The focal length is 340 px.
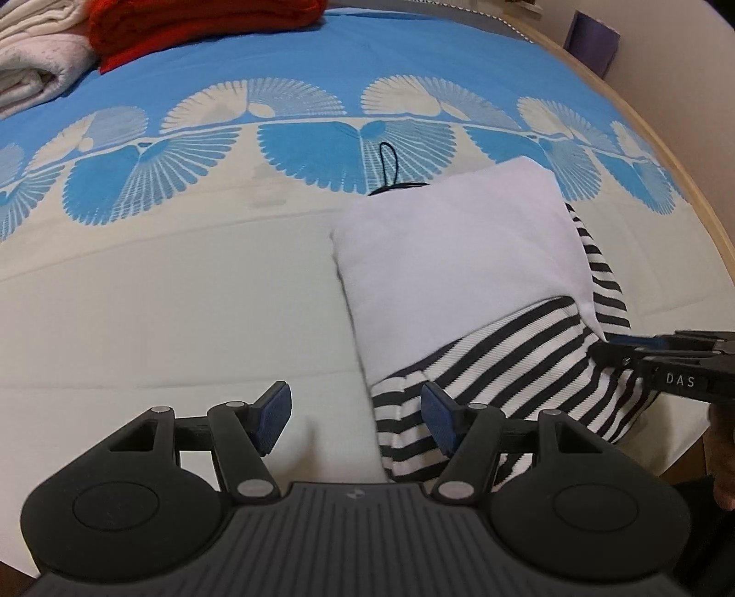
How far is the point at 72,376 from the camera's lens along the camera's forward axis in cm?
22.0

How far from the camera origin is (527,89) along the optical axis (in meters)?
0.578

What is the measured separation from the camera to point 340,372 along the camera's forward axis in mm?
254

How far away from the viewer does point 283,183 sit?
347mm

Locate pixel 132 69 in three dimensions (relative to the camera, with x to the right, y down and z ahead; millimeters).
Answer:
(-521, -548, 505)

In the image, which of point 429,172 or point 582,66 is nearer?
point 429,172

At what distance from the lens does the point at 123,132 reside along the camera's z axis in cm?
38.5

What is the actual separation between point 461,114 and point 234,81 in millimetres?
389

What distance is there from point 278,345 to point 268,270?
0.072 metres

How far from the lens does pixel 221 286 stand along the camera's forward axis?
0.278 meters

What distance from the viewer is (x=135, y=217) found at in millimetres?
307

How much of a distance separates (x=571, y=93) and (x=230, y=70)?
0.807m

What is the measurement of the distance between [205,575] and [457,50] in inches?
37.01

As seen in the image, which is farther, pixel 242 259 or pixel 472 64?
pixel 472 64

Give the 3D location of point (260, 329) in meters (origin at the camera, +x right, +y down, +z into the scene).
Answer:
(-0.079, 0.017, 0.264)

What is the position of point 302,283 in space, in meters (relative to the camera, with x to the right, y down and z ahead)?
(-0.049, -0.021, 0.288)

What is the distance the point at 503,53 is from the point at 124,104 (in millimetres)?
941

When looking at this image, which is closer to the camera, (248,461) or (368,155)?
(248,461)

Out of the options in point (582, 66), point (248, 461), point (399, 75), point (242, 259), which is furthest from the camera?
point (582, 66)

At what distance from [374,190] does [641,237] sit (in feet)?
1.425

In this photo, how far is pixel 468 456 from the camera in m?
0.072

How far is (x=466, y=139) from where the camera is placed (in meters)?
0.431

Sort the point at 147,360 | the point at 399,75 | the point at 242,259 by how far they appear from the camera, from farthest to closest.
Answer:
the point at 399,75 > the point at 242,259 > the point at 147,360
